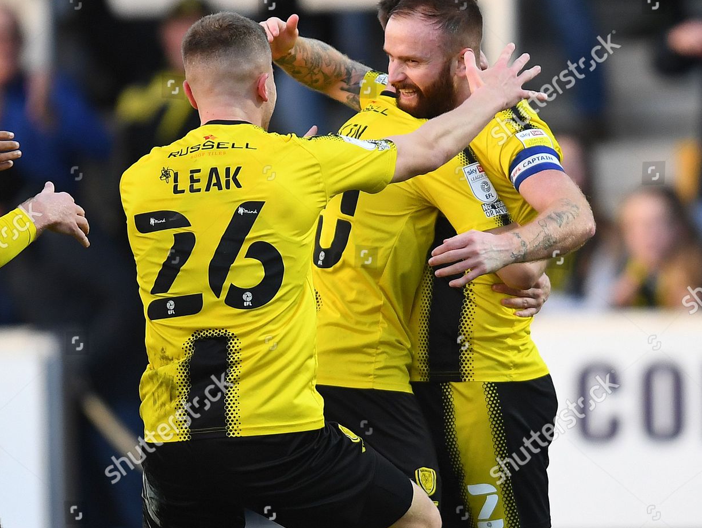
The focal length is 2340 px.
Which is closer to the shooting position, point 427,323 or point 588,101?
point 427,323

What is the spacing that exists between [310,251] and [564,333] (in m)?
5.87

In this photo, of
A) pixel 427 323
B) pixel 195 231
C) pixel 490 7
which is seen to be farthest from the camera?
pixel 490 7

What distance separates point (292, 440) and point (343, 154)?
2.65ft

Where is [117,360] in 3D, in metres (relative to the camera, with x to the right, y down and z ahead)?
(-1.34, 0.55, 13.45)

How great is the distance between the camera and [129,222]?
636 cm

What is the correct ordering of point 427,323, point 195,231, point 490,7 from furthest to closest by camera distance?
point 490,7, point 427,323, point 195,231

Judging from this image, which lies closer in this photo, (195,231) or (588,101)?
(195,231)

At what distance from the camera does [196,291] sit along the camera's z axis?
614 cm

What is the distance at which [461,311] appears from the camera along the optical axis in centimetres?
760

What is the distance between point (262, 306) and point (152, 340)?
0.38 m

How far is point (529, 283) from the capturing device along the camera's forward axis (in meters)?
7.29

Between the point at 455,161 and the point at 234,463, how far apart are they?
1622mm

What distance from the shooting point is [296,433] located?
6190 mm

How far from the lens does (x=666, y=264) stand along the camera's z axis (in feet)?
42.2

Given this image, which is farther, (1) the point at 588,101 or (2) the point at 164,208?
(1) the point at 588,101

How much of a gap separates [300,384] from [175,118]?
23.7 ft

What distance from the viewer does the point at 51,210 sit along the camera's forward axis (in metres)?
7.05

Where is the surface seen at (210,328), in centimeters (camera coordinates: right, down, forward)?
(-37, 17, 615)

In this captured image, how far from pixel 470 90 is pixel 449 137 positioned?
2.83 ft

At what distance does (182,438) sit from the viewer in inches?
243

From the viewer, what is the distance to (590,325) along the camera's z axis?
12.1 meters

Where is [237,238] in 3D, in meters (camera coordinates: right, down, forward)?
(-0.30, -0.07, 6.11)
